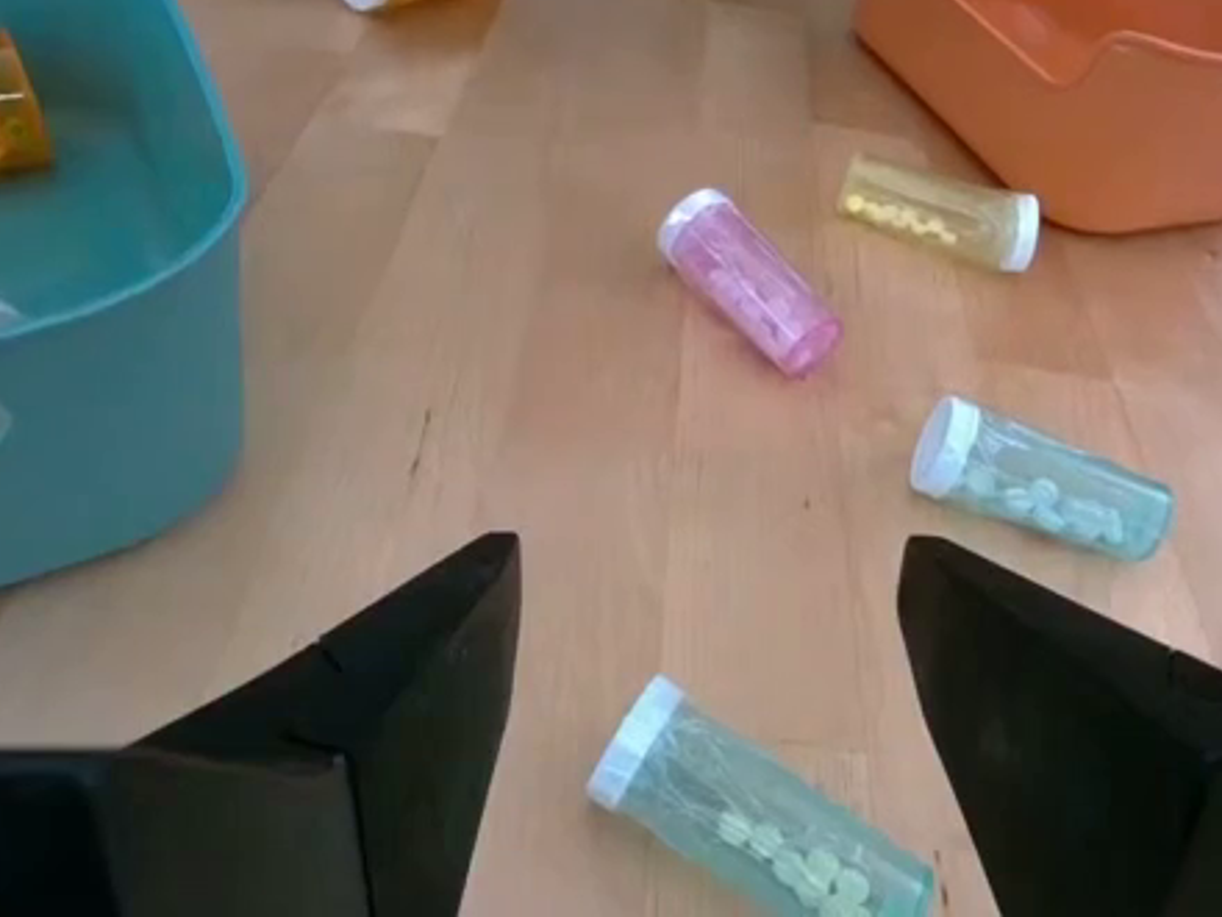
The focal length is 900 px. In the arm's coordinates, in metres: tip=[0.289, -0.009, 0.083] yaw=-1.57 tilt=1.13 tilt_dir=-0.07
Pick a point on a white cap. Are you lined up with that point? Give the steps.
White cap: pixel (642, 723)
Where the gripper would land if lowered vertically: (600, 865)
Offset right in the image ~ 0.004 m
Offset up in the image ~ 0.019 m
Image right, in the arm's axes = (cos(yaw), sin(yaw)) = (cos(-1.57), sin(-1.57)) = (0.001, -1.000)
Image up, in the arm's axes = (-sin(yaw), cos(yaw)) = (1.000, 0.001)
Move = offset right * image right + offset up * image up = 0.004 * (0.001, -1.000) + 0.019 * (1.000, 0.001) = (0.019, -0.004) m
Goal = tip + move = (0.289, -0.009) + (0.019, -0.004) = (0.308, -0.013) m
Length of the move = sqrt(0.019**2 + (-0.004)**2) = 0.019 m
Lined up (within 0.02 m)? 0.019 < 0.02, so yes
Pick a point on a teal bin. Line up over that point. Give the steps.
Teal bin: pixel (101, 240)
Where the gripper would land if lowered vertically: (600, 865)
Offset right in the image ~ -0.160 m
Offset up in the image ~ 0.167 m
Image right, in the arm's axes = (cos(yaw), sin(yaw)) = (cos(-1.57), sin(-1.57)) = (0.001, -1.000)
Image up, in the arm's axes = (-sin(yaw), cos(yaw)) = (1.000, 0.001)
Move = offset right * image right + offset up * image up = -0.160 * (0.001, -1.000) + 0.167 * (1.000, 0.001) = (0.167, 0.160) m
Goal = tip + move = (0.289, -0.009) + (0.167, 0.160) = (0.456, 0.151) m
Length of the move = sqrt(0.167**2 + 0.160**2) = 0.231 m
Lined up before the move (within 0.02 m)? 0.231 >= 0.02, so no
